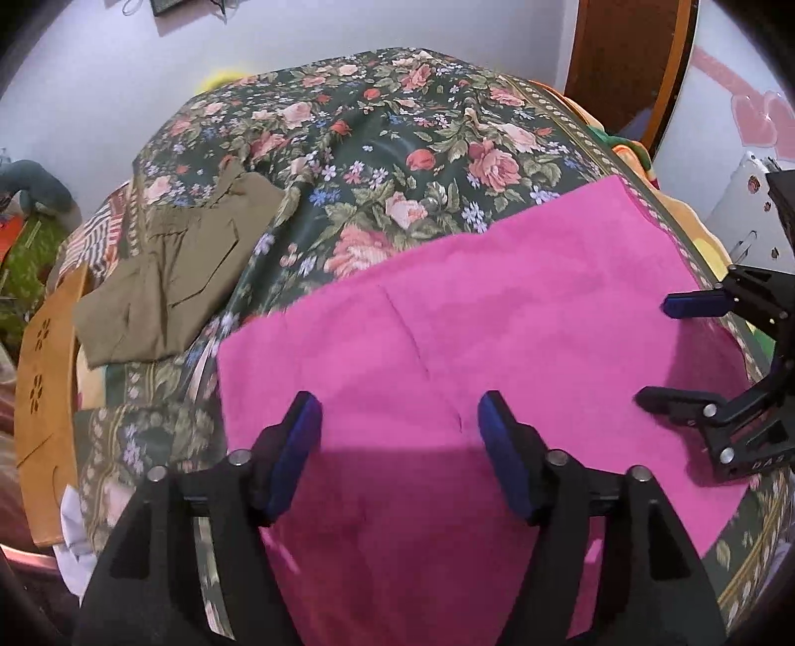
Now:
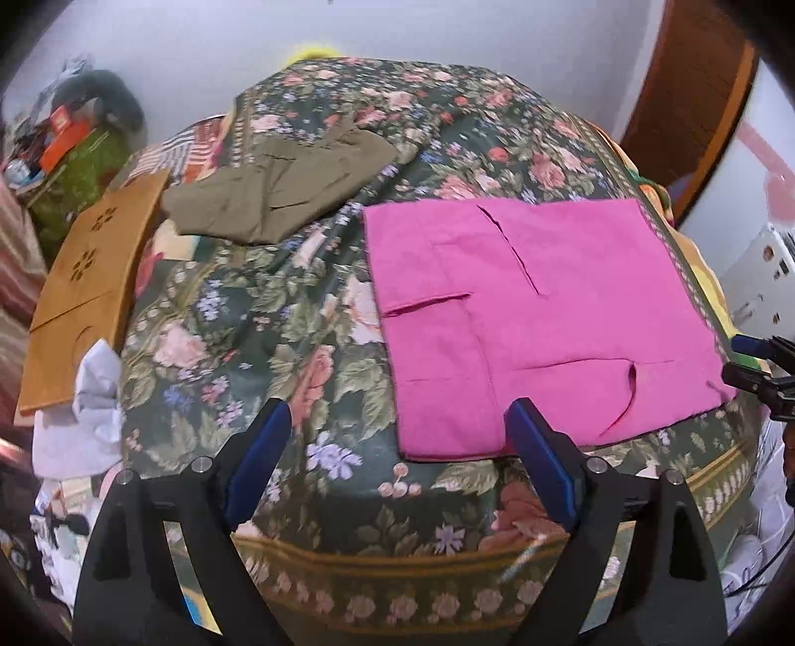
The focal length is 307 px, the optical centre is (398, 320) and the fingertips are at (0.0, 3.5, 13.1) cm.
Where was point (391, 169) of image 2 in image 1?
[266, 241]
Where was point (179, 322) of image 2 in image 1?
[115, 477]
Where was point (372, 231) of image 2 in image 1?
[228, 386]
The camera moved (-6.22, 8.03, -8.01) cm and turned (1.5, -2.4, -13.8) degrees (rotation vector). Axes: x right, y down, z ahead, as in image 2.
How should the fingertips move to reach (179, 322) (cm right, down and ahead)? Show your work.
Same point in image 1: (115, 477)
Lens distortion: too large to triangulate
Depth by eye ≈ 24.1 cm
Right of the camera ≈ -21.3 cm
Down from the camera ≈ 0.3 cm
From the fingertips = (right, down, depth) − fingertips = (-21.3, 0.3, 24.1) − (0.0, 3.5, 13.1) = (-21.3, -3.2, 11.0) cm
Between the fingers? no
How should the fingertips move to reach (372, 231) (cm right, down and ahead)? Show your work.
Same point in image 1: (228, 386)
Lens distortion: too large to triangulate
Depth by eye ≈ 21.4 cm
Right of the camera ≈ -1.9 cm
Down from the camera ≈ -6.4 cm
From the fingertips = (right, down, depth) − fingertips = (-1.9, -6.4, 21.4) − (0.0, 3.5, 13.1) = (-1.9, -9.9, 8.3) cm
Between the fingers? no
